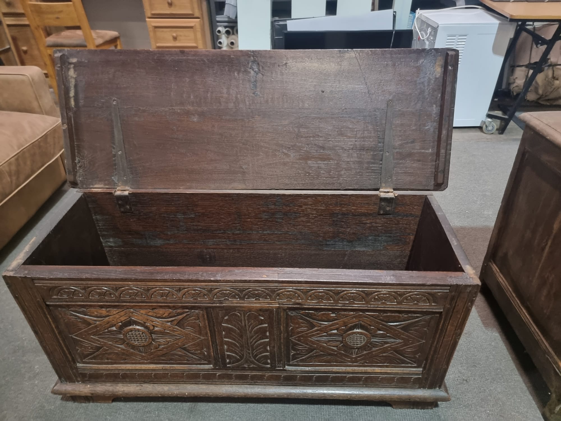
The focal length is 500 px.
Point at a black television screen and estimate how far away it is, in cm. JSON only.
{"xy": [347, 39], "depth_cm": 262.3}
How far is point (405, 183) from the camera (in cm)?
139.2
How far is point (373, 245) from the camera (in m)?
1.528
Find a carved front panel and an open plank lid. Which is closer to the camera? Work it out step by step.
Carved front panel: at (136, 335), depth ≈ 123.8 cm
Open plank lid: at (257, 119), depth ≈ 138.0 cm
Comparison: 123.8 < 138.0
Closer: carved front panel
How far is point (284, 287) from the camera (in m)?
1.140
